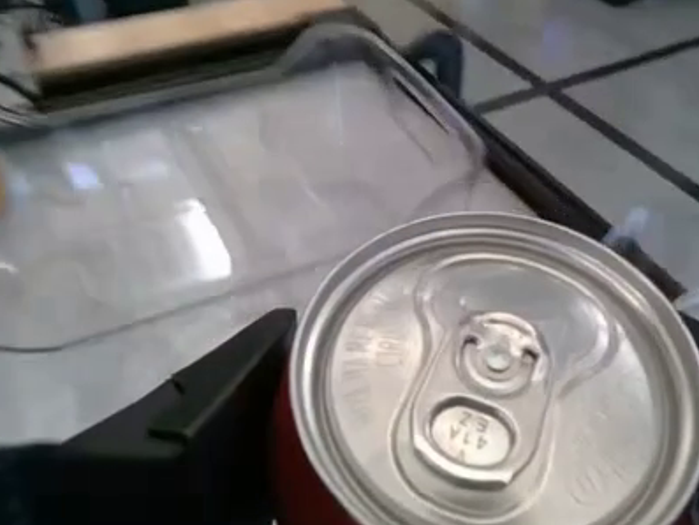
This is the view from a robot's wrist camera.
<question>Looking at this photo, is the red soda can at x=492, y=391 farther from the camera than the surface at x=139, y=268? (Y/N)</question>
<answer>N.</answer>
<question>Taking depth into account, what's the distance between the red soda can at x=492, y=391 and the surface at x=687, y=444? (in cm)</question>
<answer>2.7 centimeters.</answer>
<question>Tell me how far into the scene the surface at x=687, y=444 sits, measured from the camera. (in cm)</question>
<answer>7.2 centimeters.</answer>
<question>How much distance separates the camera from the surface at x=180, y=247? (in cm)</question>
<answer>38.2 centimeters.</answer>
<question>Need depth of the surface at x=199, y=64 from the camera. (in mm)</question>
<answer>529 millimeters.</answer>
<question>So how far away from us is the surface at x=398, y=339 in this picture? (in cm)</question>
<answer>8.8 centimeters.</answer>
